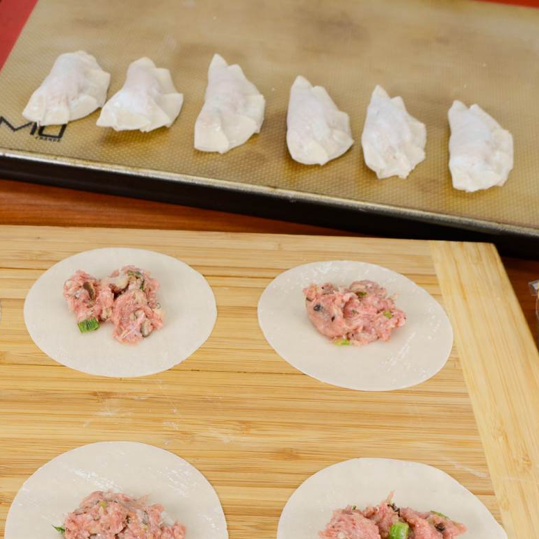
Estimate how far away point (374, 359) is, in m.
0.505
